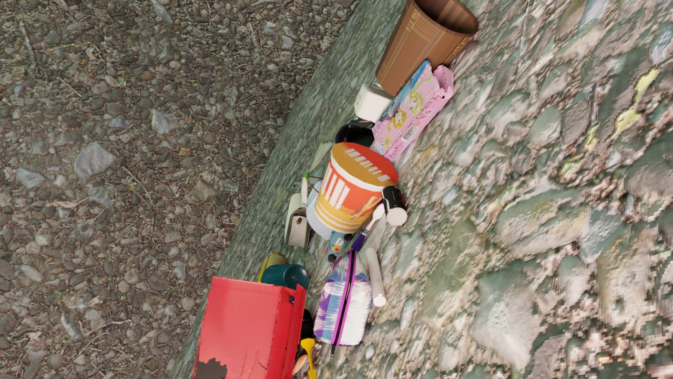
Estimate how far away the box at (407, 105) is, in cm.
86.6
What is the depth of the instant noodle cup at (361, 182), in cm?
85.3
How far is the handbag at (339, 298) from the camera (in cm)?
72.8
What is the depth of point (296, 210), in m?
1.158
